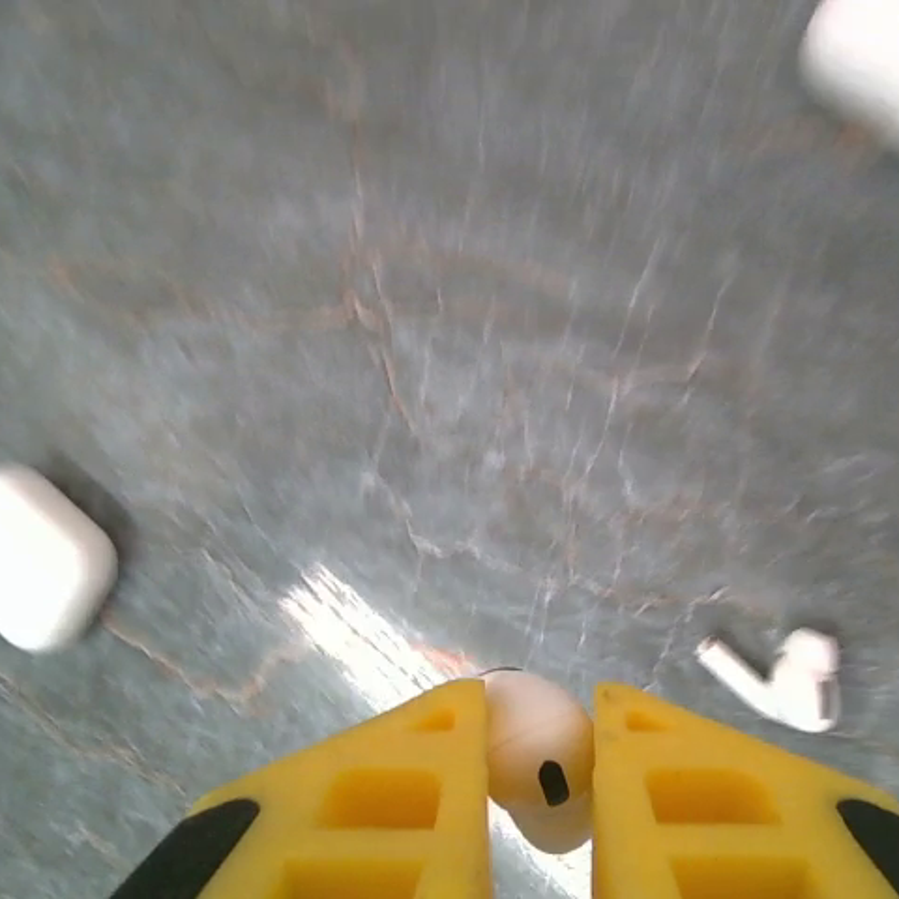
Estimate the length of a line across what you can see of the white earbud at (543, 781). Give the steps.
Real size ≈ 2.4 cm
Endpoints: (531, 673), (551, 853)
Size in pixels = √((551 - 531)² + (853 - 673)²) = 181 px
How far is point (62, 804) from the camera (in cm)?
23.4
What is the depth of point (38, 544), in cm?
22.7
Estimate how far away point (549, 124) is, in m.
0.210
